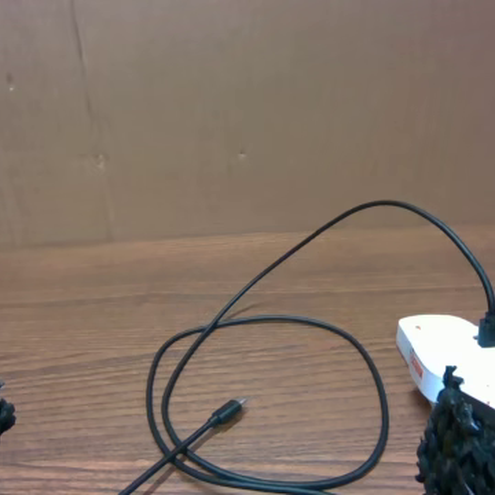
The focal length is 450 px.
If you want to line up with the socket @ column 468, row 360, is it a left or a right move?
Right.
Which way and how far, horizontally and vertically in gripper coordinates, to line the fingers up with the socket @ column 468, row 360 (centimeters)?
16.2 centimeters right, then 11.5 centimeters down.
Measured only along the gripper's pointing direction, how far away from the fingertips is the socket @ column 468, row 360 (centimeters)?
About 15.9 centimeters.
